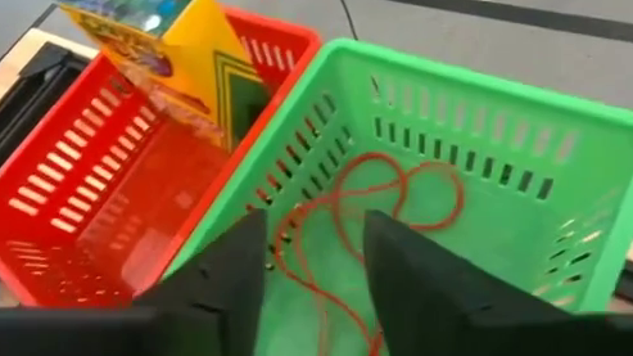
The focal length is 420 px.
gripper-frame offset to the green basket at (595, 152)? -> 8.6 centimeters to the right, then 1.2 centimeters up, then 2.3 centimeters forward
If we only count the gripper's forward direction, how far is the crayon box at (153, 30) from the fingertips? -> about 4.9 centimeters
With a tolerance of 5 centimeters, is the gripper pointed at the crayon box at (153, 30)? -> nope
